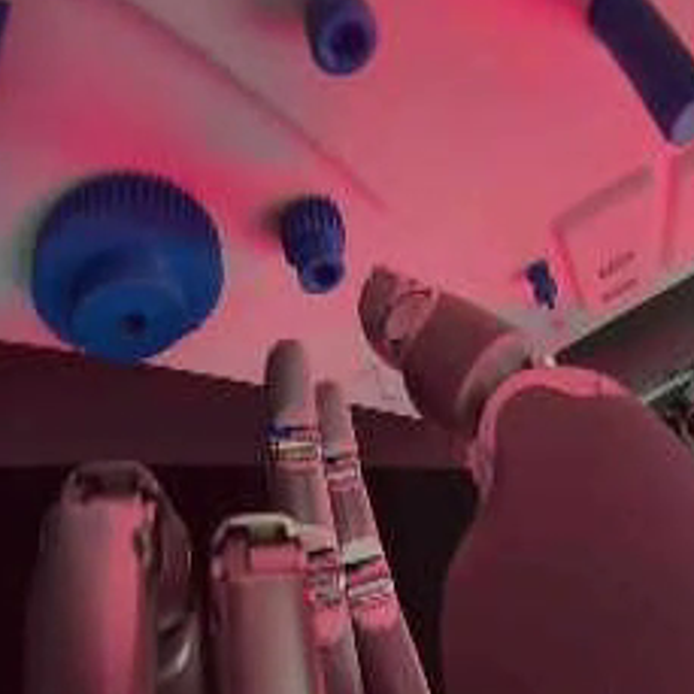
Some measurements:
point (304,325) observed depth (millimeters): 200
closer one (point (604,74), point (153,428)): point (604,74)
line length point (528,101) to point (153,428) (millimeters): 233
